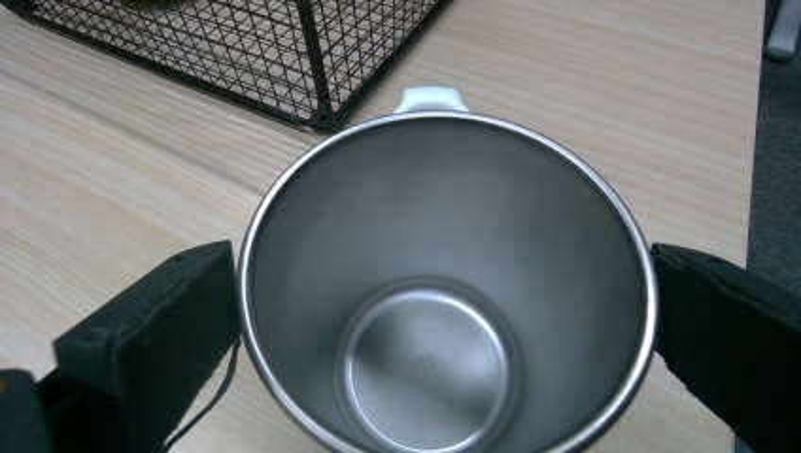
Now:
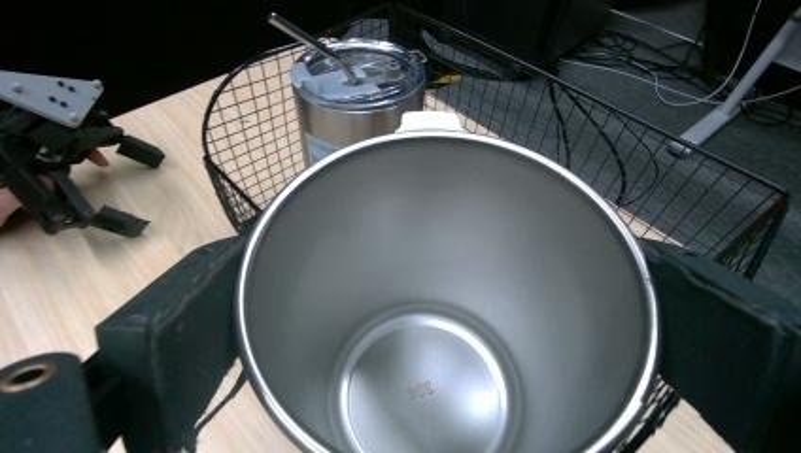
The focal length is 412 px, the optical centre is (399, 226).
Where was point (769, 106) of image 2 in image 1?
out of view
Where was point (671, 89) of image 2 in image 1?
out of view
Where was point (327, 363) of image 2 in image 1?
moved
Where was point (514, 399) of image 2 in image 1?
moved
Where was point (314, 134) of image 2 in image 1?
out of view
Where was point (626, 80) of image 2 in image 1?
out of view
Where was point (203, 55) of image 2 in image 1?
out of view
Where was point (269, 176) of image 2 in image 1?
out of view
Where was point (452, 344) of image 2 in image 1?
moved
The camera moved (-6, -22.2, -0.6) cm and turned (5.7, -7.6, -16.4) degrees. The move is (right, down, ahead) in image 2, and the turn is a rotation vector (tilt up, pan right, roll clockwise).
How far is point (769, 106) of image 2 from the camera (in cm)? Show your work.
Same point in image 1: out of view, so can't triangulate
Depth ≈ 166.0 cm
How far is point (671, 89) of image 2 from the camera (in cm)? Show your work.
Same point in image 1: out of view, so can't triangulate
Depth ≈ 174.6 cm
